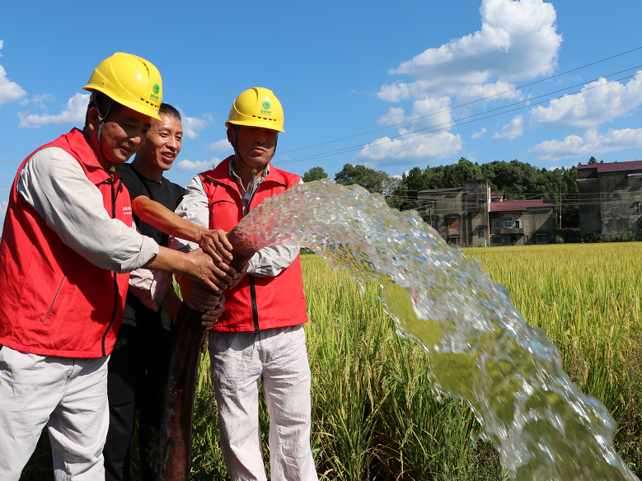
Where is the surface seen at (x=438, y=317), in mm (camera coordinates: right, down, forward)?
(439, 287, 1598)

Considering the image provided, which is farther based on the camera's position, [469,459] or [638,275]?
[638,275]

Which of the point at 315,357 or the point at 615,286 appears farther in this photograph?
the point at 615,286

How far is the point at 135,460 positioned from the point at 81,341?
1.10 m

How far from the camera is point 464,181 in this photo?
157ft

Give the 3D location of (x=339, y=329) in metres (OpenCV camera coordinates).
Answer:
(0.13, 0.64, 3.07)

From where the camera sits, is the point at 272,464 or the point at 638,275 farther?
the point at 638,275

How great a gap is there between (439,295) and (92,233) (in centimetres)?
121

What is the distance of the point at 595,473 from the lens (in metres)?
1.29

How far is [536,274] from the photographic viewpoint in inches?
240

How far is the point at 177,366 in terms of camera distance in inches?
61.6

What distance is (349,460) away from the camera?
215cm

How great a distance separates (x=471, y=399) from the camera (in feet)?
5.21

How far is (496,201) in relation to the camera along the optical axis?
55523mm

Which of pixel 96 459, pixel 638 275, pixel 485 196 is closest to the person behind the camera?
pixel 96 459

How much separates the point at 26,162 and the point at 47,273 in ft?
1.16

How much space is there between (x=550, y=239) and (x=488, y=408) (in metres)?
48.7

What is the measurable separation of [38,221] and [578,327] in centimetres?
327

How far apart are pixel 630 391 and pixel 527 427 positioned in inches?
49.2

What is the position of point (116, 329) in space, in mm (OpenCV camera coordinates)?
(-732, 320, 1543)

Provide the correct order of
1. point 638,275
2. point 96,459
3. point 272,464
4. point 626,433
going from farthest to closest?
point 638,275 → point 626,433 → point 272,464 → point 96,459

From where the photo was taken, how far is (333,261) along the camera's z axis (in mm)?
1942

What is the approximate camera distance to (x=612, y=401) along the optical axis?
2.35 meters
